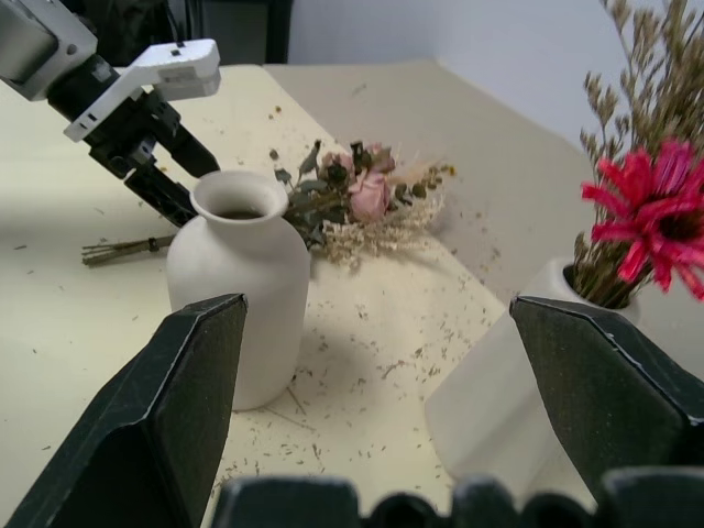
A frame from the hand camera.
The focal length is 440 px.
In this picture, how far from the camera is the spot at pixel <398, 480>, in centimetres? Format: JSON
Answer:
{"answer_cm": 25.8}
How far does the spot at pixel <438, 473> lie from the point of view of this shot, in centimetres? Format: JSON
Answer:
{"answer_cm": 26.6}
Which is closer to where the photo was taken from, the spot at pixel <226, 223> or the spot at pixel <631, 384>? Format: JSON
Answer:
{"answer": "spot at pixel <631, 384>"}
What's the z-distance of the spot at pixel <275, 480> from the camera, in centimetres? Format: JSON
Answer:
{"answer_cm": 5.1}
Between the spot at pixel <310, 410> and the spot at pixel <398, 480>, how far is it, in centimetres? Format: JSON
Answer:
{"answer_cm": 6.8}
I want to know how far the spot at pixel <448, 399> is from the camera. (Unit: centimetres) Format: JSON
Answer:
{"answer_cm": 26.1}
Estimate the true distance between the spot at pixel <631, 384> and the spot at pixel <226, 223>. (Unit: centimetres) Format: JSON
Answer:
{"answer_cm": 16.7}
